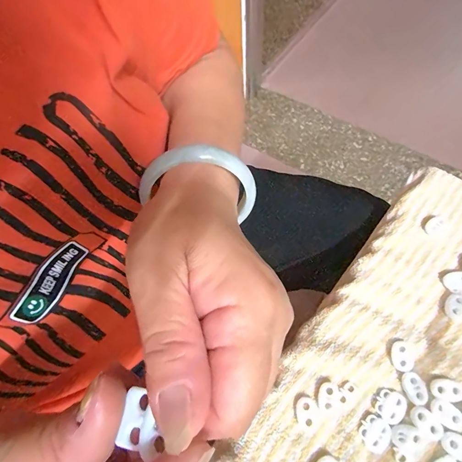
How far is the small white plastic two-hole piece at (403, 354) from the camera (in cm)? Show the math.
Opposite edges: (402, 340), (402, 372)
True size ~ 2.5 cm
Size in pixels = 372 - 340 = 32 px
Focal length ~ 320 px
Distance = focal length * true size / size in pixels = 320 * 2.5 / 32 = 25.0 cm
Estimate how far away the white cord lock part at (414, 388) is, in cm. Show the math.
Opposite edges: (405, 372), (424, 404)
True size ~ 2.8 cm
Size in pixels = sqrt((424 - 405)**2 + (404 - 372)**2) = 37 px
Distance = focal length * true size / size in pixels = 320 * 2.8 / 37 = 24.2 cm
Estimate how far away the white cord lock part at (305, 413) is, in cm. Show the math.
Opposite edges: (307, 395), (307, 430)
True size ~ 2.6 cm
Size in pixels = 430 - 395 = 35 px
Distance = focal length * true size / size in pixels = 320 * 2.6 / 35 = 23.8 cm
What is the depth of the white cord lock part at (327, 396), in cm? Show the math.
Opposite edges: (329, 381), (323, 411)
True size ~ 2.3 cm
Size in pixels = sqrt((329 - 323)**2 + (411 - 381)**2) = 31 px
Distance = focal length * true size / size in pixels = 320 * 2.3 / 31 = 23.7 cm
